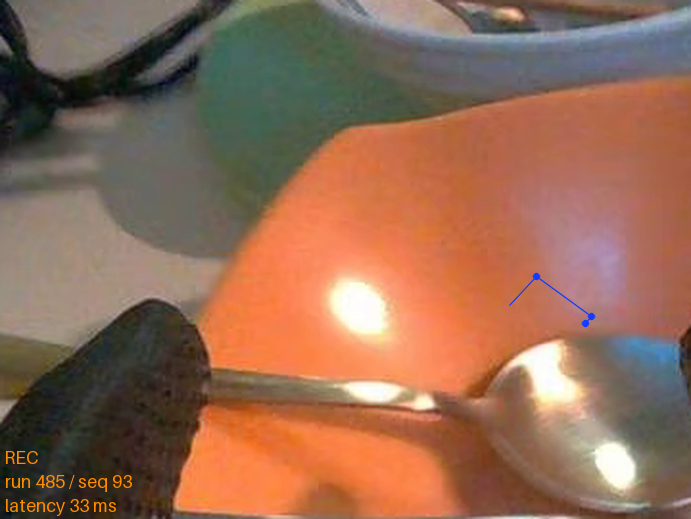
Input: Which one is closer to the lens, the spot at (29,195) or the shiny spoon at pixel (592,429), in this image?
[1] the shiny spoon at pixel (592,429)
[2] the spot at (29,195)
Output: 1
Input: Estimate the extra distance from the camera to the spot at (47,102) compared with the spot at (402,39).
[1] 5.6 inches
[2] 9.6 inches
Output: 1
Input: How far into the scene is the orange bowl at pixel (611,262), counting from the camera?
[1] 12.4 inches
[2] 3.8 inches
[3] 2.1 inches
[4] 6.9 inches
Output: 4
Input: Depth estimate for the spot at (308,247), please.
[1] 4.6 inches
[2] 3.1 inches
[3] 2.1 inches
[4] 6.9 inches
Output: 4
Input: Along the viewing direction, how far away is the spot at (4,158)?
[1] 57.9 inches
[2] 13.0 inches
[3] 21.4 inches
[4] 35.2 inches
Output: 2
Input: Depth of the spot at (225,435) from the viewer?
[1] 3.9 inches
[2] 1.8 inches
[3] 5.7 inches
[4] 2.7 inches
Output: 3
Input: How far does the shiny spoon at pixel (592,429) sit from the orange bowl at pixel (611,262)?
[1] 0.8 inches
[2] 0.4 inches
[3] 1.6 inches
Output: 3
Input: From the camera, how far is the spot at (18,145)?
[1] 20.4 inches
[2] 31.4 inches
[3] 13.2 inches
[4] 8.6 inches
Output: 3
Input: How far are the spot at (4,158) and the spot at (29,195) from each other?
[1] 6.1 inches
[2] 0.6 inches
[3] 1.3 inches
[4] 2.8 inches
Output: 3
